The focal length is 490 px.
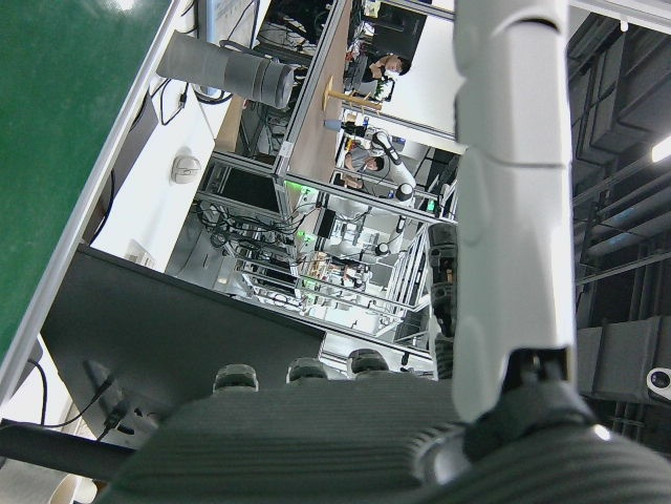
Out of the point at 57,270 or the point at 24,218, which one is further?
the point at 57,270

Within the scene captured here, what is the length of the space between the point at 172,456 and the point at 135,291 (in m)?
0.389

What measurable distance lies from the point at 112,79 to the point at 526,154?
216 millimetres

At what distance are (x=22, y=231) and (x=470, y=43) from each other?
202 mm

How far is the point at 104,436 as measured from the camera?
2.267 feet

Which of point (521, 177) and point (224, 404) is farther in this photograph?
point (224, 404)

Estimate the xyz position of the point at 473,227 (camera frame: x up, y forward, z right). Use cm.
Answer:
(0.5, 8.6, 2.4)

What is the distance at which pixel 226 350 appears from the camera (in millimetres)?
466

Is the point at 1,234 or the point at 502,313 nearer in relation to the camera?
the point at 502,313

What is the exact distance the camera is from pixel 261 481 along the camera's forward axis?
0.084 meters

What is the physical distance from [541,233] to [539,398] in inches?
1.04

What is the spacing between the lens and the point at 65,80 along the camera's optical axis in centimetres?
20.2

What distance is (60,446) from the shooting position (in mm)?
560

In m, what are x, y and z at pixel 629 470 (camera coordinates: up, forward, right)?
(-0.032, 0.071, 0.043)

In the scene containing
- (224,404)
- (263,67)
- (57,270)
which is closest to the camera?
(224,404)

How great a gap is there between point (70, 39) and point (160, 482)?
0.187m

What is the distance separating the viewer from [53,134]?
205mm

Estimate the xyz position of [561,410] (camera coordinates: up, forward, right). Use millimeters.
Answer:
(-24, 76, 35)

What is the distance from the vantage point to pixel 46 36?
0.605 ft

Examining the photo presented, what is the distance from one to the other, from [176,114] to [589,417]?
39.99 inches

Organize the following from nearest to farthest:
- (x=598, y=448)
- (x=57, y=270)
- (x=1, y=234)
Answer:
(x=598, y=448), (x=1, y=234), (x=57, y=270)

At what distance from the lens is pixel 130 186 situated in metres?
0.854

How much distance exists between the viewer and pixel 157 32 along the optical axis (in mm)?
262
